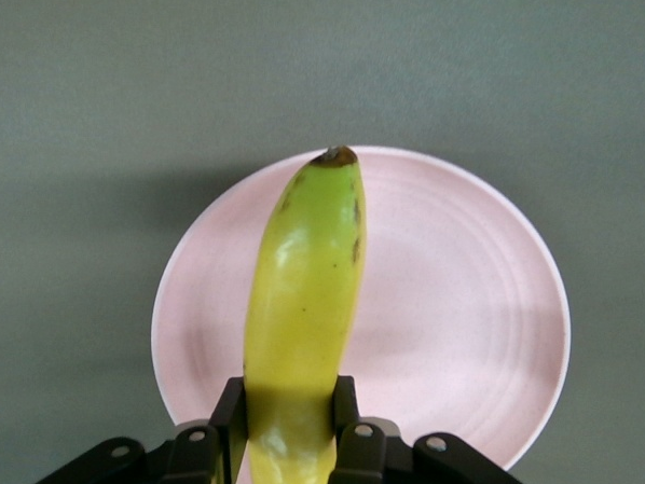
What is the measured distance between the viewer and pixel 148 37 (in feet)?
0.619

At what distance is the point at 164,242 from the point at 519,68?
0.188m

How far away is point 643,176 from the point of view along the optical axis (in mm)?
199

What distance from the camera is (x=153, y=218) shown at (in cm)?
20.9

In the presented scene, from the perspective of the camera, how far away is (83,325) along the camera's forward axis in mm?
224

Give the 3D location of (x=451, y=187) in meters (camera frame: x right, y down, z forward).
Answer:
(0.057, -0.024, 0.185)

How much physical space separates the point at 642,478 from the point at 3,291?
0.374m

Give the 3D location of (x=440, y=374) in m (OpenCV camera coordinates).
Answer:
(0.062, 0.070, 0.218)

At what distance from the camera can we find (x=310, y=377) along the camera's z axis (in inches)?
5.20

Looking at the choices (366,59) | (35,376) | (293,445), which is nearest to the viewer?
(293,445)

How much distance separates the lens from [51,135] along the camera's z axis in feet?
0.657

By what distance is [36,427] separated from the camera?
24.1 centimetres

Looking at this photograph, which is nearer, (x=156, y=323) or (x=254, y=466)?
(x=254, y=466)

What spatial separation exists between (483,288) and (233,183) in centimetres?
13.3

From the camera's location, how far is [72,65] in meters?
0.192

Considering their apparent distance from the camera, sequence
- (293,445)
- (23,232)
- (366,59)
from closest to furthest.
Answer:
(293,445) < (366,59) < (23,232)

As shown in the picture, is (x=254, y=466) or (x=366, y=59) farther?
(x=366, y=59)

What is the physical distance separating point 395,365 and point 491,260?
7.3 cm

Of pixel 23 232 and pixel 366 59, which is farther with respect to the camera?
pixel 23 232

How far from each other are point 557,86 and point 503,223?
0.068m

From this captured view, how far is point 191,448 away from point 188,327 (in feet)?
0.340

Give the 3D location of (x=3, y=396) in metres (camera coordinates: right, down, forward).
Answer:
(-0.185, 0.089, 0.236)

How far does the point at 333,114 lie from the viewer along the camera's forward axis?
0.195m
